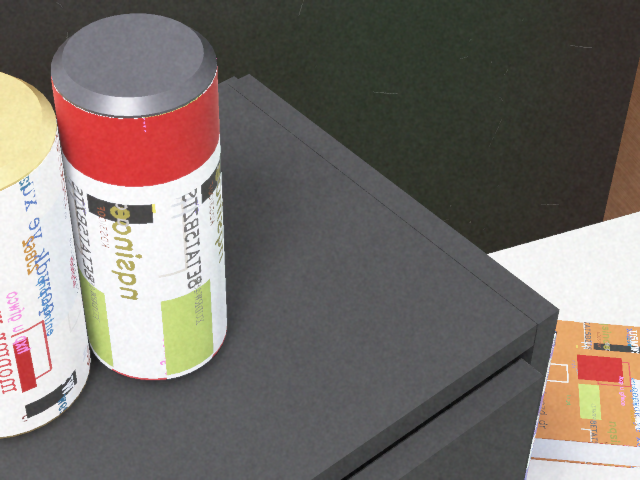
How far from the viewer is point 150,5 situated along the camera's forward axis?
1.274m

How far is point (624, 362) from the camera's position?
1.091 m

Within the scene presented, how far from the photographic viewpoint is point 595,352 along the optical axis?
3.603 feet

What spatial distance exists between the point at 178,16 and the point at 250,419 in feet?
2.775

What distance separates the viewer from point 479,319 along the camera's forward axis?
1.775 feet

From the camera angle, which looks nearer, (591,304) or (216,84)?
(216,84)

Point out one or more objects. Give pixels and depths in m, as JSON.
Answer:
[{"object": "can", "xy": [144, 191], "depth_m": 0.444}]

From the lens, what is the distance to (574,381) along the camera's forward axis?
1.076 meters

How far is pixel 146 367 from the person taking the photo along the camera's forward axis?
0.504m

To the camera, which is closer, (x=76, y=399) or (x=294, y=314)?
(x=76, y=399)

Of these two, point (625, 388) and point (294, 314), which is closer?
point (294, 314)

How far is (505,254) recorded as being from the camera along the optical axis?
47.86 inches

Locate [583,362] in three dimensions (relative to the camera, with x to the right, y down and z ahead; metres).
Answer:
(0.209, 0.097, 1.090)

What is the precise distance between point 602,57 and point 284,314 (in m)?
1.095

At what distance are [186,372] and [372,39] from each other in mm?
937

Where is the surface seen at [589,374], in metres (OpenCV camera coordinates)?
(0.212, 0.106, 1.081)

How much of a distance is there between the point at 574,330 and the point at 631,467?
12.4 centimetres

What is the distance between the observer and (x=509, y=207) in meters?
1.669
